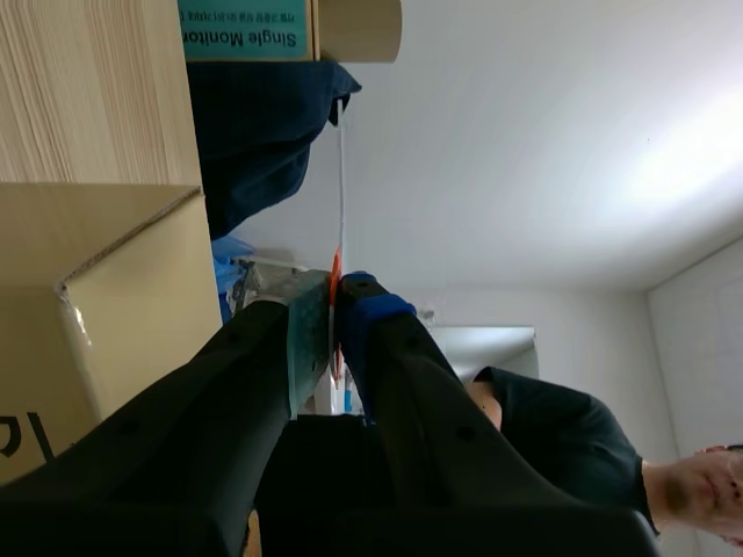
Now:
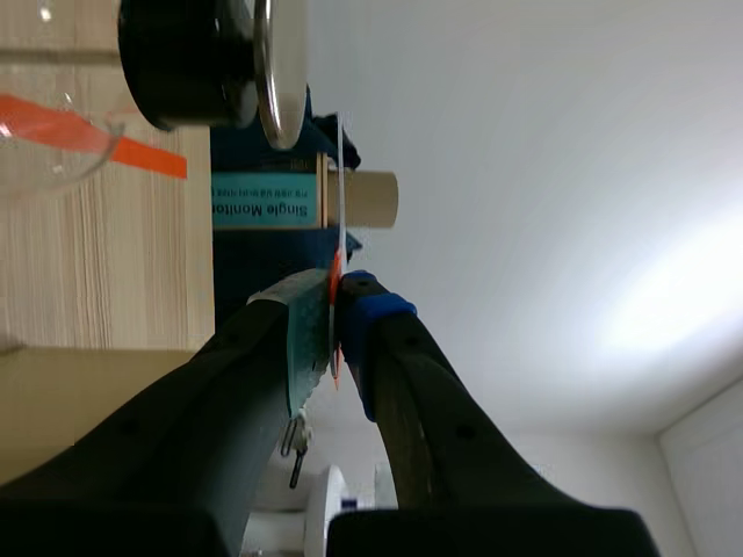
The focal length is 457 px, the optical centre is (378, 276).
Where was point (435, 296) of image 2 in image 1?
[439, 152]
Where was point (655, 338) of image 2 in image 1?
[662, 198]
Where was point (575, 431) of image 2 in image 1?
[568, 289]
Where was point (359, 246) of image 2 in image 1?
[358, 87]
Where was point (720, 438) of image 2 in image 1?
[706, 296]
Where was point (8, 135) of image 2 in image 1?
out of view
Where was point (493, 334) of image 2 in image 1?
[497, 194]
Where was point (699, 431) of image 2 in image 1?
[688, 290]
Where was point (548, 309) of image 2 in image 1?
[556, 167]
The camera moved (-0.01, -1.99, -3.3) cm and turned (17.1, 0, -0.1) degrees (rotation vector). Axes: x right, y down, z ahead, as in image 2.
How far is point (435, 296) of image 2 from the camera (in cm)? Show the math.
Same point in image 1: (439, 152)
Lens distortion: small
Without the rotation = (439, 152) rotated by (-17.1, 0, 0.1) degrees = (437, 291)
Parallax in y = 291 - 296 = -5 px, too small to triangulate
Estimated depth ≈ 155.6 cm
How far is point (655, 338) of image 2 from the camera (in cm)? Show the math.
Same point in image 1: (662, 198)
Lens distortion: small
Without the rotation = (662, 198) rotated by (-17.1, 0, 0.1) degrees = (660, 336)
Parallax in x = 660 - 655 = 5 px, too small to triangulate
Estimated depth ≈ 171.3 cm
